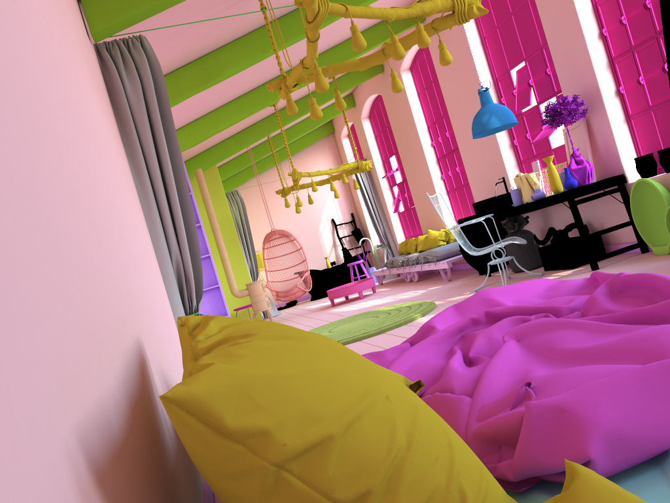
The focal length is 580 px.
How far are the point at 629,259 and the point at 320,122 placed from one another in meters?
8.00

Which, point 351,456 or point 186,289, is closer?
point 351,456

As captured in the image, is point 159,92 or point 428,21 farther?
point 428,21

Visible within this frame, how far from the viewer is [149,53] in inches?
162

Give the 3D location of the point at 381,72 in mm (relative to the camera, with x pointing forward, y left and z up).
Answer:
(10736, -866, 3435)

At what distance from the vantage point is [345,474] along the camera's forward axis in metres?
0.92

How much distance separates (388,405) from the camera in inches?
42.0

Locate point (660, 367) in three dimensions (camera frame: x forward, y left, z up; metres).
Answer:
(1.34, -0.75, -0.25)

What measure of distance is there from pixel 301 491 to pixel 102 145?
198cm

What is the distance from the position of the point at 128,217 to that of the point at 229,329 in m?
1.54

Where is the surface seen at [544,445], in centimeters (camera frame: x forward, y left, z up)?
(125, -45, -40)

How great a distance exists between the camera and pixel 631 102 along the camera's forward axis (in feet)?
18.8

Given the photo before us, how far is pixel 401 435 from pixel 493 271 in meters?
7.29

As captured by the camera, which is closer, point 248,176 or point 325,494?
point 325,494

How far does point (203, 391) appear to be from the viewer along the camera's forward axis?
32.1 inches

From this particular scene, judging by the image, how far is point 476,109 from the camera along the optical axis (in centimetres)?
804

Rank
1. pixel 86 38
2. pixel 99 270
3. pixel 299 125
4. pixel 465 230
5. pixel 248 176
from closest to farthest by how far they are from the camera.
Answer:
pixel 99 270, pixel 86 38, pixel 465 230, pixel 299 125, pixel 248 176

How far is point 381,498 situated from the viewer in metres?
0.95

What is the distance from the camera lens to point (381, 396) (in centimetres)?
107

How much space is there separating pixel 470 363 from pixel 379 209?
10.8 m

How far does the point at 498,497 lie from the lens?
3.52 feet

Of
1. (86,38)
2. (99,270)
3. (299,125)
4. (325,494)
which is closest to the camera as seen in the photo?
(325,494)

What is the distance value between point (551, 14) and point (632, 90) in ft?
3.96
